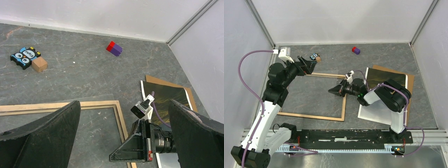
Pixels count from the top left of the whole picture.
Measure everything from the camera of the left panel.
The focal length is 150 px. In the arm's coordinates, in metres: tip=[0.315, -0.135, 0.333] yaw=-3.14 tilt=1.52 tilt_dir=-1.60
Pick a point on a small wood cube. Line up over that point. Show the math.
Small wood cube: at (39, 64)
Where the gripper would land: (64, 158)
Gap right in the image ≈ -0.128 m
Gap up in the image ≈ 0.232 m
Image right, in the arm's axes = (cos(yaw), sin(yaw)) = (cos(-3.14), sin(-3.14)) = (-1.000, -0.002)
Image up, in the arm's axes = (-sin(yaw), cos(yaw)) = (0.002, -1.000)
Move = gap right × image right + gap up × image up = -0.128 × (-1.000, -0.002) + 0.232 × (0.002, -1.000) = (0.128, -0.232) m
Goal = tip + move = (0.315, -0.135) + (0.128, -0.232) = (0.443, -0.367) m
Length of the move = √(0.128² + (-0.232)²) = 0.265 m
Lined up to begin with (within 0.02 m)? 0.265 ≥ 0.02, so no
